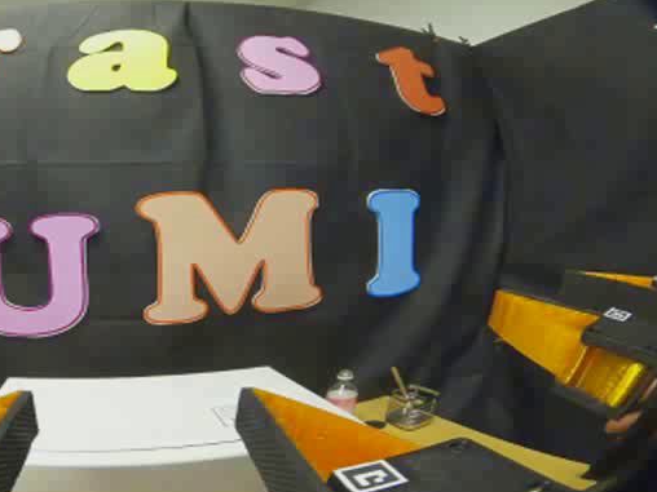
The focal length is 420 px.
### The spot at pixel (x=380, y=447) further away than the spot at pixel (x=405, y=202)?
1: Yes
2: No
2

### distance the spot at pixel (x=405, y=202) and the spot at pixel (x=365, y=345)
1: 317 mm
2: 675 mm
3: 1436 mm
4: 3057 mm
1

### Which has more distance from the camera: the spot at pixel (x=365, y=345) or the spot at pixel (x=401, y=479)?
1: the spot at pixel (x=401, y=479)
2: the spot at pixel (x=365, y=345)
2

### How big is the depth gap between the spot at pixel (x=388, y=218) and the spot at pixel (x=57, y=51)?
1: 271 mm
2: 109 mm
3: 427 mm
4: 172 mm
1

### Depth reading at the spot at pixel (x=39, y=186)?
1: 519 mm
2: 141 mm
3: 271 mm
1

